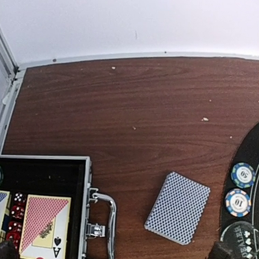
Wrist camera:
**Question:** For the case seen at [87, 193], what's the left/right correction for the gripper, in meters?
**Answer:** 0.031 left

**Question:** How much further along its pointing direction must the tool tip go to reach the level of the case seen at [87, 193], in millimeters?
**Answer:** 176

